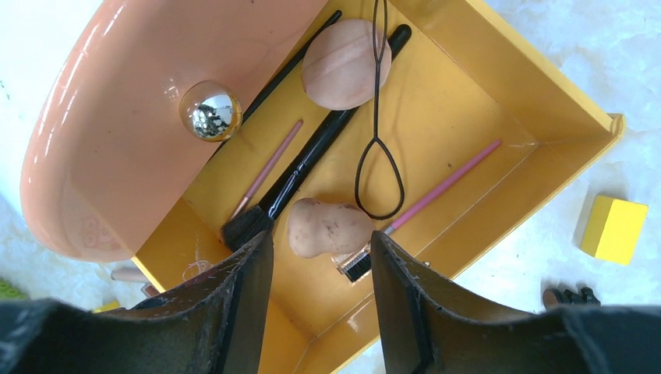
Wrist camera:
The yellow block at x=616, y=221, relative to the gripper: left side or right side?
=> Right.
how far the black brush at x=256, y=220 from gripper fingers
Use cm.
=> Around 10.0 centimeters.
